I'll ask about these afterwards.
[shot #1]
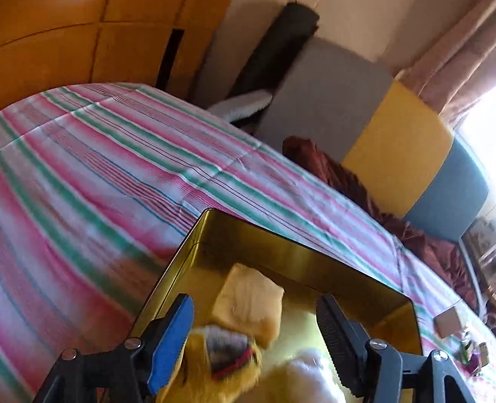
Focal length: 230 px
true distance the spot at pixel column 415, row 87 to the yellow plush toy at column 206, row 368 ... 123 cm.
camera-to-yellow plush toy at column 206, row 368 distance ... 11 cm.
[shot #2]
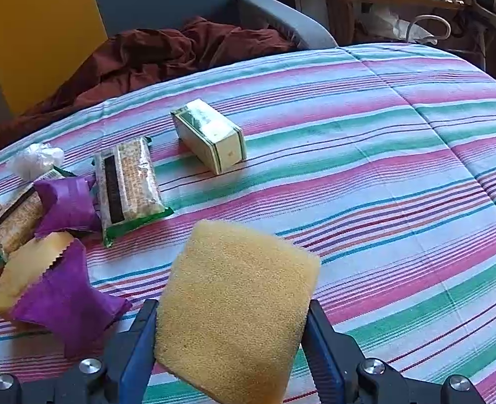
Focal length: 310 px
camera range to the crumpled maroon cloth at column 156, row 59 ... 50 cm.
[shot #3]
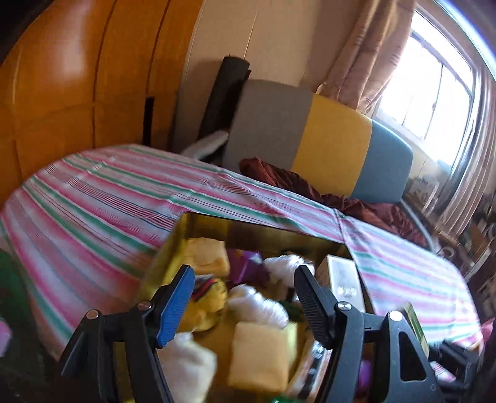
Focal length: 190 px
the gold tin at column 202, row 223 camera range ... 28 cm.
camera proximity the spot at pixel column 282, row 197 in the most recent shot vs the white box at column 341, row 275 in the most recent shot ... The white box at column 341, row 275 in the most recent shot.
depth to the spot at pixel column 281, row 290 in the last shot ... 23 cm.
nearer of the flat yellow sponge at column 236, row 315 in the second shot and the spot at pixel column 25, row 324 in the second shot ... The flat yellow sponge at column 236, row 315 in the second shot.
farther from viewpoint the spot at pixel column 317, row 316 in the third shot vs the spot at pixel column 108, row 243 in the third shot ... The spot at pixel column 108, row 243 in the third shot.
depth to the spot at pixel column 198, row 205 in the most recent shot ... 37 cm.
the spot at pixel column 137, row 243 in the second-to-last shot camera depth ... 21 cm.
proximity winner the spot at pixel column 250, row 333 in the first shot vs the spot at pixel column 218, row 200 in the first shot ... The spot at pixel column 250, row 333 in the first shot.
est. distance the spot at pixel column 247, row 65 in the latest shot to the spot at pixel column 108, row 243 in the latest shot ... 119 cm.
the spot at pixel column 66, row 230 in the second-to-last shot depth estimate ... 20 cm.
